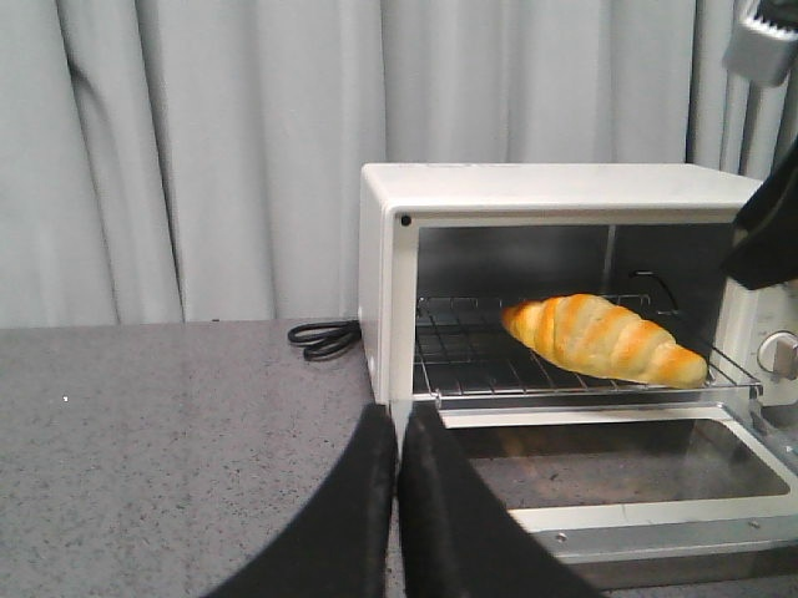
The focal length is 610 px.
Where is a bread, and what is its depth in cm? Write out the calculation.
Pixel: (589, 335)
Edges: (501, 314), (705, 361)
Size in pixels = √((705 − 501)² + (361 − 314)²) = 209 px
True size ≈ 15.5 cm
Depth = focal length × true size ÷ size in pixels = 610 × 15.5 ÷ 209 = 45.2 cm
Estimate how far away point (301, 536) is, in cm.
7.0
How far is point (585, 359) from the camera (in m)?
0.446
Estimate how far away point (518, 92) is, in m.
0.740
